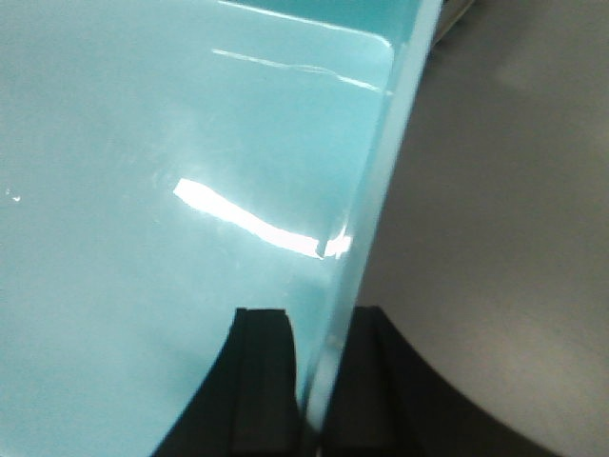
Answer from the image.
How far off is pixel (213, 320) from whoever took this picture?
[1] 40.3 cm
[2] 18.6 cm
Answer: 2
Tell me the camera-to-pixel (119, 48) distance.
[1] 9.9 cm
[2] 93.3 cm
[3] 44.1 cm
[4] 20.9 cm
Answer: 4
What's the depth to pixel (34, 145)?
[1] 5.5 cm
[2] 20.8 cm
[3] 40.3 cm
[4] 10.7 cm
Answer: 2
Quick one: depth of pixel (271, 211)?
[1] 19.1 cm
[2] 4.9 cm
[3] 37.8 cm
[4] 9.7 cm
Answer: 1
